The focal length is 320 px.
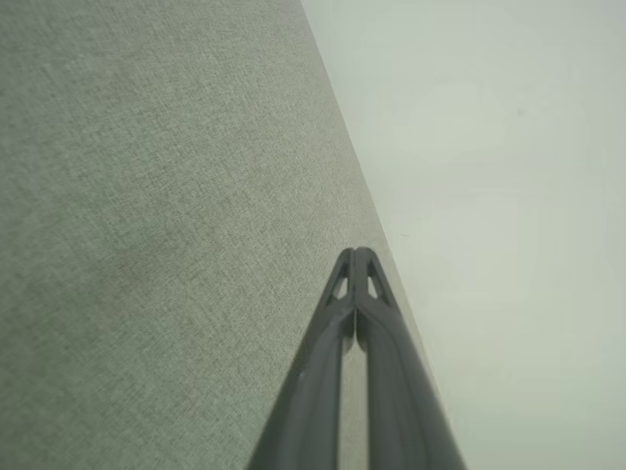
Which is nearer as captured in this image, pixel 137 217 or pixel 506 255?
pixel 137 217

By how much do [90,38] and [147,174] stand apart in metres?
0.067

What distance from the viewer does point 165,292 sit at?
0.523 feet

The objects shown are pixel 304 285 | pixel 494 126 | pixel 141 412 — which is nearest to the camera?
pixel 141 412

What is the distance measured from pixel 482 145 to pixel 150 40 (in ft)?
1.658

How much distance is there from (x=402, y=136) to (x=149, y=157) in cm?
46.5

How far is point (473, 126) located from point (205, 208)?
487 millimetres

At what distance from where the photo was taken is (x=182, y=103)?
0.637ft

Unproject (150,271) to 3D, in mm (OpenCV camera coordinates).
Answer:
(-76, 17, 156)

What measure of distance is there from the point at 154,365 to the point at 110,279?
0.143 feet

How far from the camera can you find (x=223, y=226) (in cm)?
20.0

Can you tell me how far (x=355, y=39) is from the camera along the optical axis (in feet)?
1.634

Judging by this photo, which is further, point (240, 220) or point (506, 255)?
point (506, 255)

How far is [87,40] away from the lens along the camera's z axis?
6.12 inches

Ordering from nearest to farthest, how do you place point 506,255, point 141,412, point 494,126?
point 141,412 < point 494,126 < point 506,255

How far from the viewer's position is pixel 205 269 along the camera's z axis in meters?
0.181

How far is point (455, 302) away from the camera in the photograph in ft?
2.184

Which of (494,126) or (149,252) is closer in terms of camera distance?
(149,252)

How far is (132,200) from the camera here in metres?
0.157

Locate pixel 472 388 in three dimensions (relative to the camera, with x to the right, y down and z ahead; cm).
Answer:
(41.1, 39.7, 74.6)

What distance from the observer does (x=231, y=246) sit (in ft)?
0.660

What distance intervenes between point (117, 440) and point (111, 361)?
32 mm

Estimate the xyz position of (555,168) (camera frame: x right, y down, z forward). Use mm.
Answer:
(405, -113, 476)
